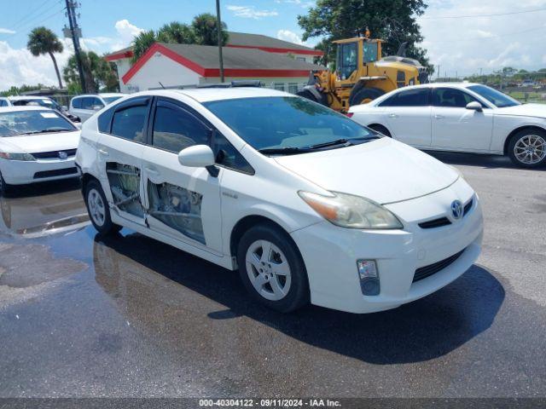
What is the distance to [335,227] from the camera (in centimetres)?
291

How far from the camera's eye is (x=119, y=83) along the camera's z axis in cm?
4788

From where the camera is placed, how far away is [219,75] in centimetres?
2788

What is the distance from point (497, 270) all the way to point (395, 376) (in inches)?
74.1

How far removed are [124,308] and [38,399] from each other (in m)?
1.11

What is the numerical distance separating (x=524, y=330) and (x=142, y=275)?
10.5ft

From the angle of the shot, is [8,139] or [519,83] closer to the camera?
[8,139]

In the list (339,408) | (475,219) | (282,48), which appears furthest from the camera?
(282,48)

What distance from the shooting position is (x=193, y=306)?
371cm

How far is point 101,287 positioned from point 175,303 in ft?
2.81

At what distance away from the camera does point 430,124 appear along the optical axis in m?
9.09

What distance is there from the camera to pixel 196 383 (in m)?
2.75

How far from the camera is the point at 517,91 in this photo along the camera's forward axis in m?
23.2

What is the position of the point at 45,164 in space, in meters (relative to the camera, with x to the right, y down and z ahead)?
(-3.97, -0.71, 8.06)

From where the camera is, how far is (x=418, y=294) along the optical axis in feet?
9.77

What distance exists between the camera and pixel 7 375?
9.66ft

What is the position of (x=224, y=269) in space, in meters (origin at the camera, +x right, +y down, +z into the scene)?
(-0.46, 0.62, 4.42)

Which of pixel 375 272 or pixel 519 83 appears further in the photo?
pixel 519 83

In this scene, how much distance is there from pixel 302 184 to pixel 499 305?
1.77 metres

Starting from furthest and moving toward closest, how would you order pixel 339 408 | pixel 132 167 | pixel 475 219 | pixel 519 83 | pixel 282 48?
pixel 282 48 → pixel 519 83 → pixel 132 167 → pixel 475 219 → pixel 339 408

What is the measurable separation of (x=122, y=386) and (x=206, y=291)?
4.19 ft

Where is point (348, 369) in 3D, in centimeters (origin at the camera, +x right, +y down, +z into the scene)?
(46, 100, 281)

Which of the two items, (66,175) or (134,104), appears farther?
(66,175)
